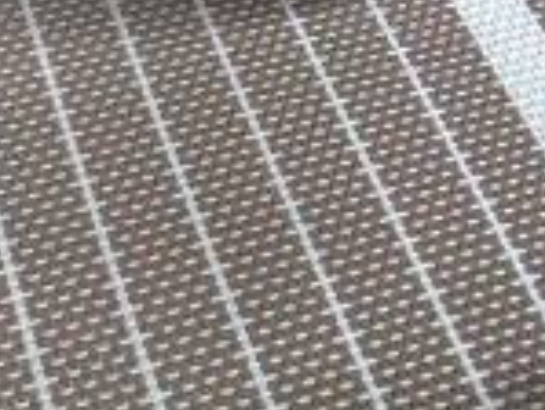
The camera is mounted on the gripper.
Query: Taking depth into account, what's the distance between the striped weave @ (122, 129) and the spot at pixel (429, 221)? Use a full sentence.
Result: The direct distance between the striped weave @ (122, 129) and the spot at pixel (429, 221) works out to 0.044 m.
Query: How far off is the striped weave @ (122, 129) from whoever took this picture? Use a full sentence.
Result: The striped weave @ (122, 129) is at a depth of 0.111 m.
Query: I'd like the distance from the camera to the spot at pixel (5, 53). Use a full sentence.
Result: The photo places the spot at pixel (5, 53) at a depth of 0.115 m.
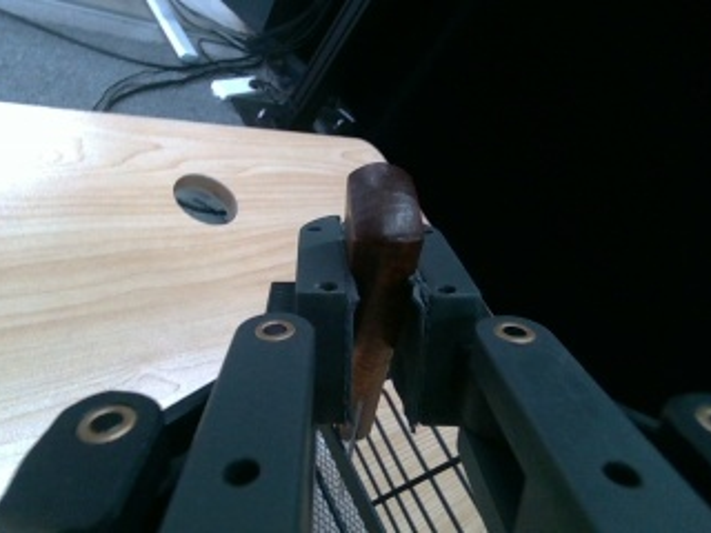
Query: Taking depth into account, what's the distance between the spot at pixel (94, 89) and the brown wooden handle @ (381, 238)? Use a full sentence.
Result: The direct distance between the spot at pixel (94, 89) and the brown wooden handle @ (381, 238) works out to 1.509 m.
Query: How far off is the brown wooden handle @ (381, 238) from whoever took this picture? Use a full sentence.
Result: The brown wooden handle @ (381, 238) is at a depth of 0.085 m.
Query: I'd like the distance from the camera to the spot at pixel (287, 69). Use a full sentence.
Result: The photo places the spot at pixel (287, 69) at a depth of 1.870 m.
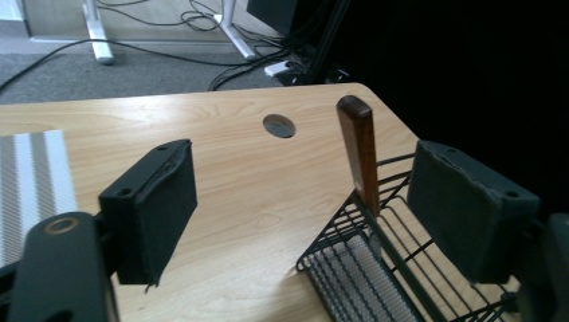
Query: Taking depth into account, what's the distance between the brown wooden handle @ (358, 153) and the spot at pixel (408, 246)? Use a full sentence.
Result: The direct distance between the brown wooden handle @ (358, 153) and the spot at pixel (408, 246) works out to 0.243 m.
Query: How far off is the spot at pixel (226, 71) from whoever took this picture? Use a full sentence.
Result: The spot at pixel (226, 71) is at a depth of 1.640 m.
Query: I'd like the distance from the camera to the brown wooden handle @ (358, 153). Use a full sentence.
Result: The photo places the brown wooden handle @ (358, 153) at a depth of 0.140 m.
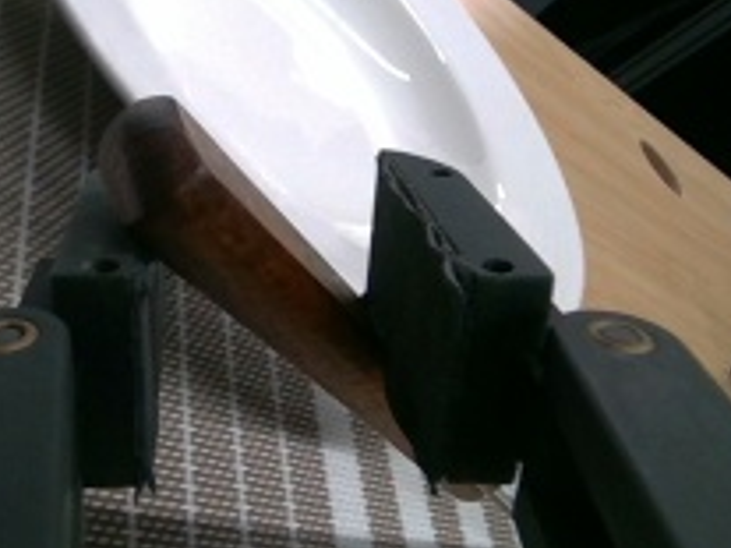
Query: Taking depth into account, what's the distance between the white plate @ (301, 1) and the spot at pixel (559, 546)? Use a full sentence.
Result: The direct distance between the white plate @ (301, 1) and the spot at pixel (559, 546) works out to 0.229 m.
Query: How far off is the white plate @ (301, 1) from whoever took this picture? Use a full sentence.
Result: The white plate @ (301, 1) is at a depth of 0.270 m.
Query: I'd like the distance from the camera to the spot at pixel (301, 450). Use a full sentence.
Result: The photo places the spot at pixel (301, 450) at a depth of 0.171 m.
